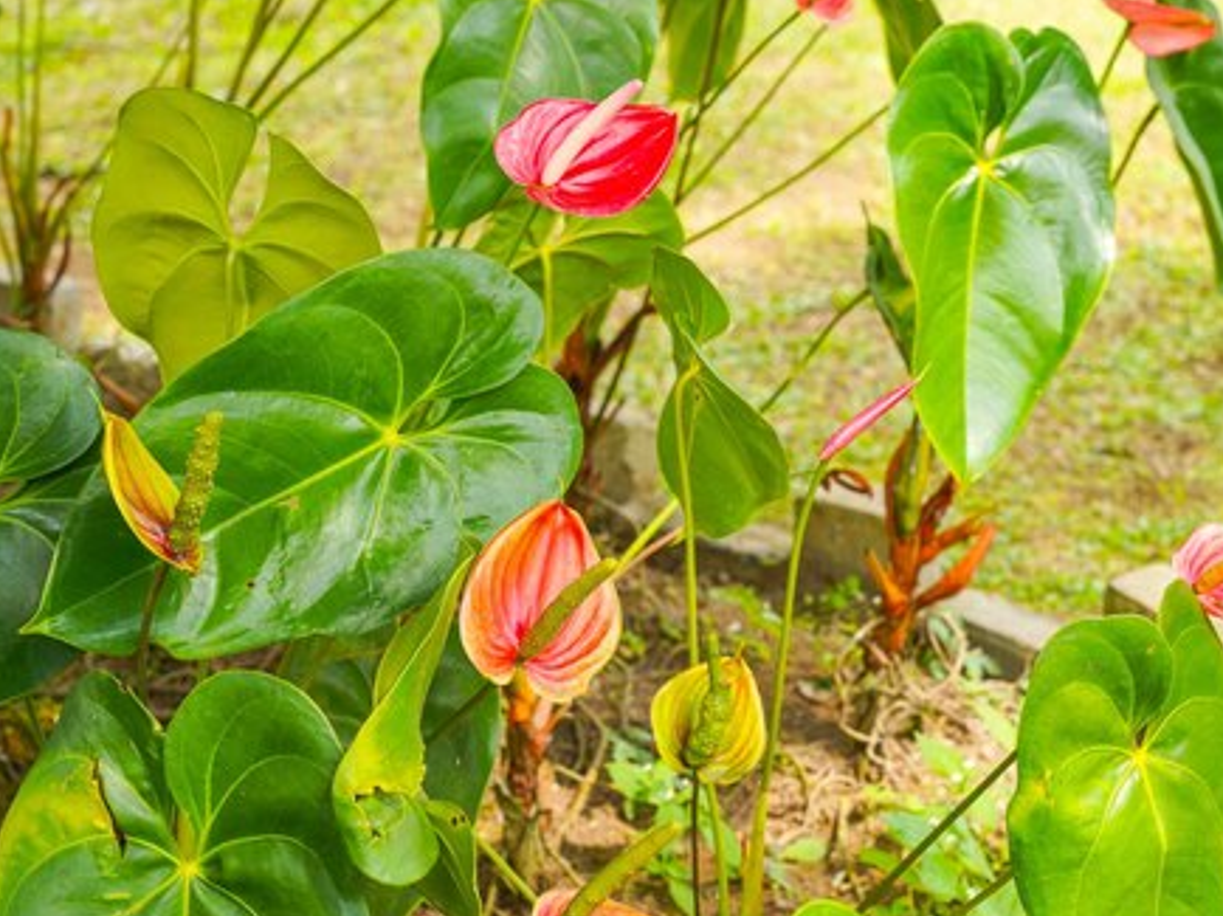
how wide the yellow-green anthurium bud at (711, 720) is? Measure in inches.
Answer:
2.1 in
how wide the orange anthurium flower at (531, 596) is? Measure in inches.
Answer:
3.5 in
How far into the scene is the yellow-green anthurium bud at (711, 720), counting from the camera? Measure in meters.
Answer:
1.425 m
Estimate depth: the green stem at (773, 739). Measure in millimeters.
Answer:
1680 mm
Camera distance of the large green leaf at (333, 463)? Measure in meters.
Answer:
1.471 m
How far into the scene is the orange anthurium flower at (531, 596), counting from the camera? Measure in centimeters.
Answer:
140.5 cm
